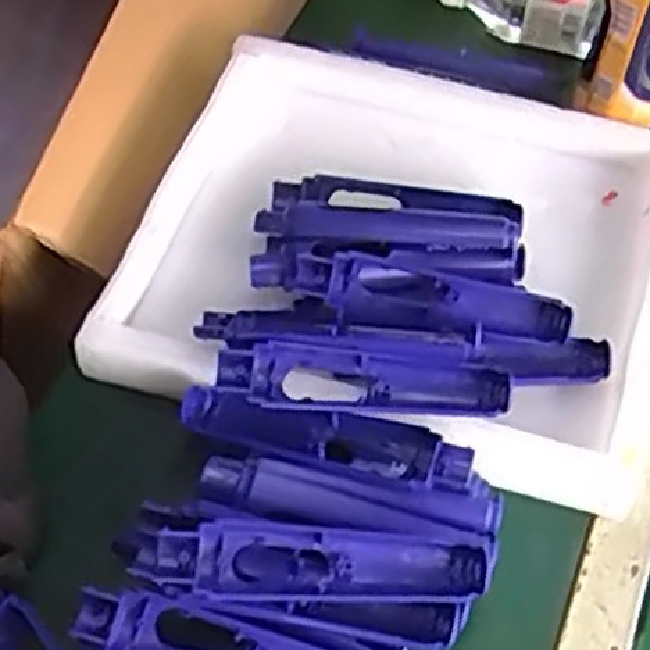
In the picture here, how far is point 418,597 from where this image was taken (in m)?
0.546

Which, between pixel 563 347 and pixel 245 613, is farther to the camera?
pixel 563 347

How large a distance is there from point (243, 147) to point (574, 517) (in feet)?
1.176

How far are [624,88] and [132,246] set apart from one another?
374 mm

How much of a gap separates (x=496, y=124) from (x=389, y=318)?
0.671 ft

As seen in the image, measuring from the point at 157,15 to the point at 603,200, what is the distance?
379mm

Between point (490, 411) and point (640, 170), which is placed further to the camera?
point (640, 170)

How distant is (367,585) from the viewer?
551 mm

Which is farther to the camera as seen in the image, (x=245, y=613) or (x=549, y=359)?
(x=549, y=359)

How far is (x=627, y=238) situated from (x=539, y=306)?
0.364ft

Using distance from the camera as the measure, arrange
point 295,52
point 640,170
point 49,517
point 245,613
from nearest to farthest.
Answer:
point 245,613 → point 49,517 → point 640,170 → point 295,52

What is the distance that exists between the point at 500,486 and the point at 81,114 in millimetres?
399

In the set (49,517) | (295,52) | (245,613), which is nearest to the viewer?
(245,613)

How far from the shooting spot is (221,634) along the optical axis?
562 millimetres

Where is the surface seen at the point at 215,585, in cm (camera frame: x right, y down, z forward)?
(-5.7, 13.7, 54.1)

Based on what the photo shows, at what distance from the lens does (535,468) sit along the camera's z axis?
1.988 feet

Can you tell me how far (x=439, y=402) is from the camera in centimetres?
60.1

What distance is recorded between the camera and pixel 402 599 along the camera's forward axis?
21.32 inches

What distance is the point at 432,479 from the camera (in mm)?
583

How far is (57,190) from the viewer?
0.696 meters

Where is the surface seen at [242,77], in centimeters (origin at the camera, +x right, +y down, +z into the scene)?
(-6.4, -19.1, 76.4)

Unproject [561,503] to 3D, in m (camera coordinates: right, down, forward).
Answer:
(0.146, 0.110, 0.609)

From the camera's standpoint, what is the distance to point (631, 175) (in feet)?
2.316
